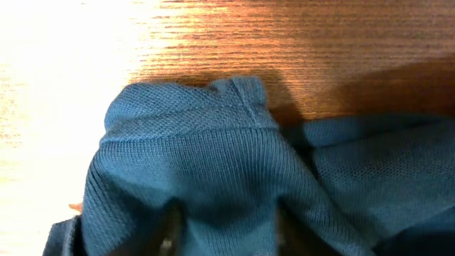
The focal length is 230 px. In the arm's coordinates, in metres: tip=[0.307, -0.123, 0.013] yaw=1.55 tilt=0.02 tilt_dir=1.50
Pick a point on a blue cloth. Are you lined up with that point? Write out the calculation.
Blue cloth: pixel (196, 148)
Spot straight below the gripper: (225, 210)
Error right in the picture ≈ -0.011 m
Error up in the picture ≈ 0.032 m
Picture right, in the arm's axes = (cos(yaw), sin(yaw)) = (cos(1.55), sin(1.55)) = (0.021, 1.000)
Picture up, in the arm's axes = (-sin(yaw), cos(yaw)) = (-1.000, 0.021)
Move = error right × picture right + error up × picture up = -0.011 × (0.021, 1.000) + 0.032 × (-1.000, 0.021) = (-0.032, -0.010) m
Goal = tip + move = (0.307, -0.123) + (-0.032, -0.010) = (0.275, -0.133) m
Distance to move = √((-0.032)² + (-0.010)²) = 0.034 m
Lined up (within 0.02 m)? 0.034 ≥ 0.02, so no
